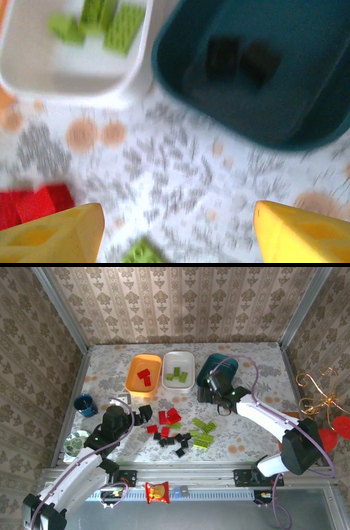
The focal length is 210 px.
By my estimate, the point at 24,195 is 0.24 m from the camera.
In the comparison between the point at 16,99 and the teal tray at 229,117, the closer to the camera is the teal tray at 229,117.
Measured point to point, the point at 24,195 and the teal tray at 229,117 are 0.25 m apart.
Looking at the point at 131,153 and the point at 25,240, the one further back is the point at 131,153.
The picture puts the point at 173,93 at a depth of 0.17 m.
